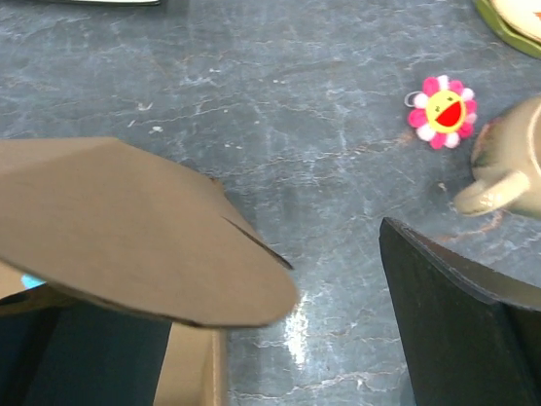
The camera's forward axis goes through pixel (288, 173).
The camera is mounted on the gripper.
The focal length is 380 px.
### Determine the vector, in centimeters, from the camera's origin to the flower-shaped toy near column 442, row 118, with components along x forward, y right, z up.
(34.9, 14.2, 5.0)

